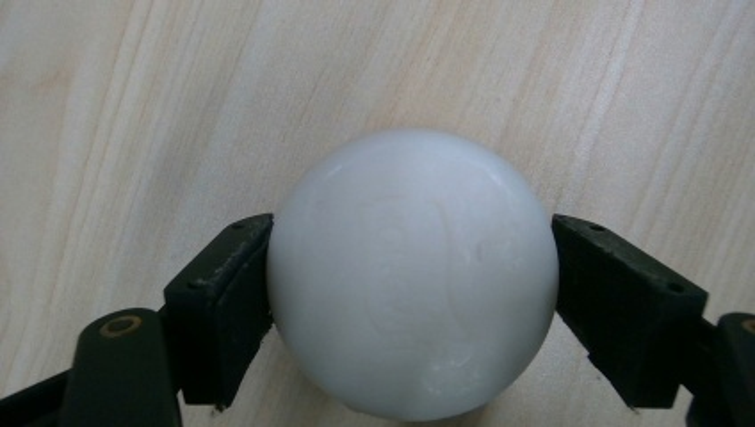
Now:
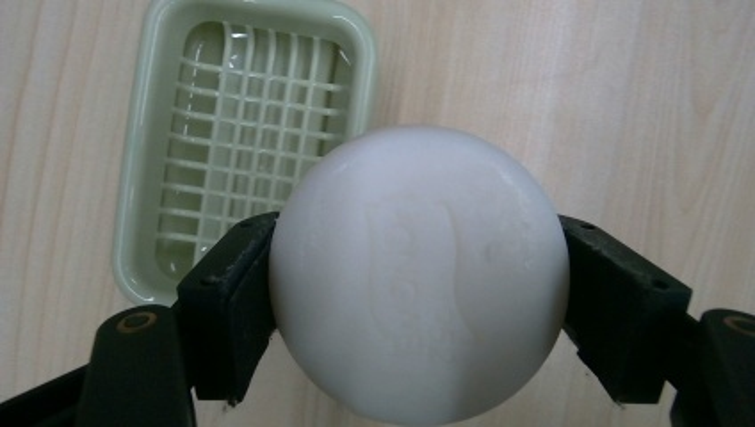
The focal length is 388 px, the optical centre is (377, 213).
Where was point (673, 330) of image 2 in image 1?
on the gripper
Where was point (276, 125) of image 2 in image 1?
out of view
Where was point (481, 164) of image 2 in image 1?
moved
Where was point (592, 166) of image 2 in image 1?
out of view
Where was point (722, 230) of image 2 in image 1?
out of view
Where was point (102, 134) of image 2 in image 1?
out of view
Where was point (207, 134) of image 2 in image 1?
out of view
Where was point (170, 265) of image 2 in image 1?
out of view
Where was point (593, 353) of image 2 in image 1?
on the gripper
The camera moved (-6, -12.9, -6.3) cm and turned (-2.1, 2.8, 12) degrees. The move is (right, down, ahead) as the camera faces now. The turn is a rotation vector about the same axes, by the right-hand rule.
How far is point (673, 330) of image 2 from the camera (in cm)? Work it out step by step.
Match in image 1: it moves with the camera, so can't triangulate
Estimated depth ≈ 6.6 cm
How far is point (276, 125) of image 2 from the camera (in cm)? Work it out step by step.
Match in image 1: out of view, so can't triangulate
Estimated depth ≈ 15.5 cm
